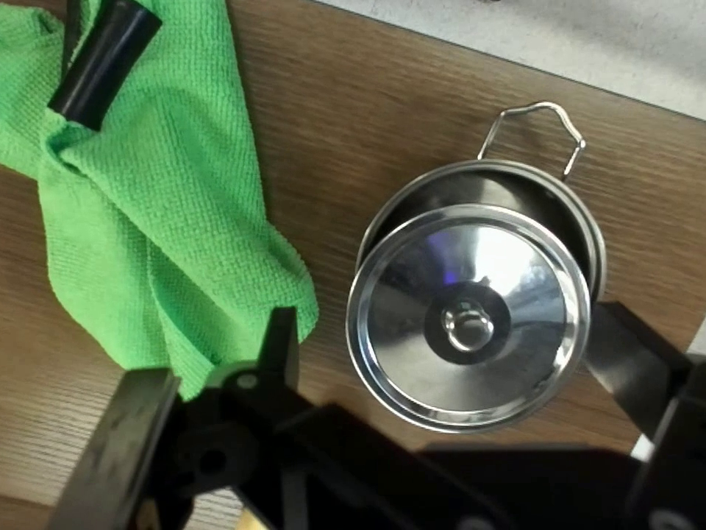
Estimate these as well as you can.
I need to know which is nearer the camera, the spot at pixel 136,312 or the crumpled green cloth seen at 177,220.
crumpled green cloth seen at 177,220
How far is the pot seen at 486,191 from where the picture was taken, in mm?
216
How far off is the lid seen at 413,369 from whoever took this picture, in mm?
227
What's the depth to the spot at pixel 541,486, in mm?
85
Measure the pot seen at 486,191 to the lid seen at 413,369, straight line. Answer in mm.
79
